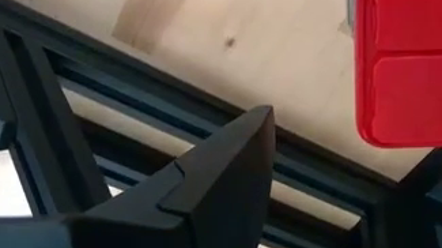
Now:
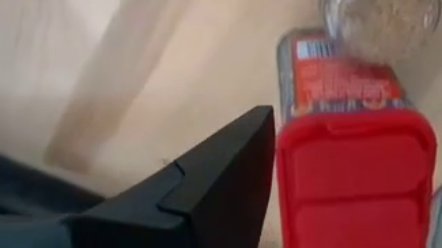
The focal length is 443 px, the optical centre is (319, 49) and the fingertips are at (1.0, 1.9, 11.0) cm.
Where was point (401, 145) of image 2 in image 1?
out of view
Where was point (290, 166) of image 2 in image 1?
[370, 12]
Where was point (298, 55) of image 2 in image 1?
out of view
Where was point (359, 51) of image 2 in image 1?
out of view
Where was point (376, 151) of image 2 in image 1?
out of view
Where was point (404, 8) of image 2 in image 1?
out of view
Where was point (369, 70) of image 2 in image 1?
out of view
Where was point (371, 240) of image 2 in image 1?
out of view
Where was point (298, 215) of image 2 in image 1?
[375, 67]
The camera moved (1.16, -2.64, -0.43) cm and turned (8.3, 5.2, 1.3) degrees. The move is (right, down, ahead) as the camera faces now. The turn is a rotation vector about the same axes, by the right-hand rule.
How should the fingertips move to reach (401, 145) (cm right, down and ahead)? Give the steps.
Match in image 1: out of view, so can't triangulate
Estimated depth ≈ 12.7 cm
Right of the camera = (x − centre x) × depth / focal length = (401 − 319) × 12.7 / 443 = 2.4 cm
Down from the camera = (y − centre y) × depth / focal length = (145 − 49) × 12.7 / 443 = 2.8 cm
From the fingertips = (right, down, depth) − fingertips = (2.4, 2.8, 12.7) − (1.0, 1.9, 11.0) = (1.4, 0.9, 1.7) cm
Would closing now pinch that exact spot? maybe
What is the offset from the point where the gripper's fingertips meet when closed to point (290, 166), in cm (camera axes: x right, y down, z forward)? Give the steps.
Match in image 1: (370, 12)
Lens distortion: small
With the camera's turn undone = (370, 12) rotated by (-8.3, -5.2, -1.3) degrees = (329, 76)
Disparity in y = 76 − 166 = -90 px
Pixels from centre = 76 − 49 = 27 px
Depth = (focal length × move down − pixels from centre × move ahead) / disparity = (443 × (-2.64) − 27 × (-0.43)) / (-90) = (-1169.52 − (-11.61)) / (-90) = -1157.91 / (-90) = 12.9 cm
Right of the camera = (x − centre x) × depth / focal length = (290 − 319) × 12.9 / 443 = -0.8 cm
Down from the camera = (y − centre y) × depth / focal length = (166 − 49) × 12.9 / 443 = 3.4 cm
From the fingertips = (right, down, depth) − fingertips = (-0.8, 3.4, 12.9) − (1.0, 1.9, 11.0) = (-1.8, 1.5, 1.9) cm
Would closing now pinch that exact spot? no
